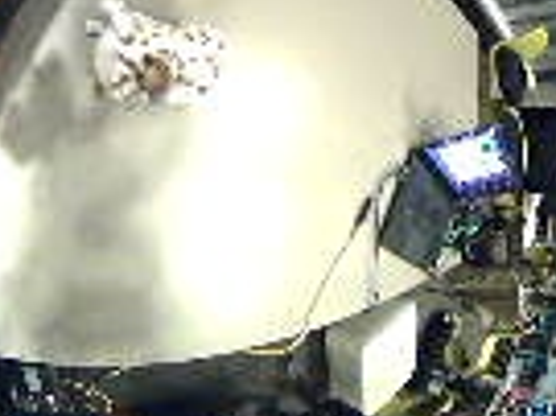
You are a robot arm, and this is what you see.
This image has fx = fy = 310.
1. Taking the surface at x=290, y=216 as the reference, how far behind it is the surface at x=430, y=302 in depth? Report lengths in centimetres. No need to be exact.
207 cm.
2. How far are the surface at x=385, y=278 and the surface at x=294, y=92 from each other? Report lengths in centimetres. No need to be exact.
52 cm.
3. Need to know if the surface at x=294, y=92 is further from the camera than the surface at x=537, y=47. Return a boolean.
False
4. Which of the surface at x=385, y=278 and the surface at x=125, y=51 is at the greater distance from the camera?
The surface at x=385, y=278.
